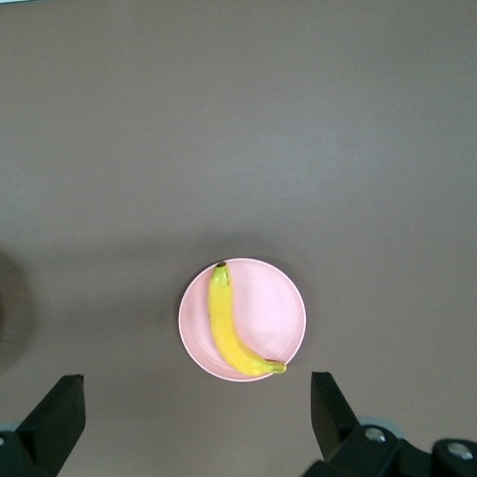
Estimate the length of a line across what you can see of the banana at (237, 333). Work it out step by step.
True size ≈ 16.4 cm
Edges: (208, 284), (261, 374)
Size in pixels = √((261 − 208)² + (374 − 284)²) = 104 px
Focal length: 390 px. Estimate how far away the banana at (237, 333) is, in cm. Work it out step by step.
Depth = focal length × true size ÷ size in pixels = 390 × 16.4 ÷ 104 = 61.5 cm
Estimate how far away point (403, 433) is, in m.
0.639
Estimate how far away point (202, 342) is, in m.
0.616
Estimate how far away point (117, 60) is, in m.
0.581
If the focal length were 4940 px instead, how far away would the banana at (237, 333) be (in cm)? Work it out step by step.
Depth = focal length × true size ÷ size in pixels = 4940 × 16.4 ÷ 104 = 779.0 cm
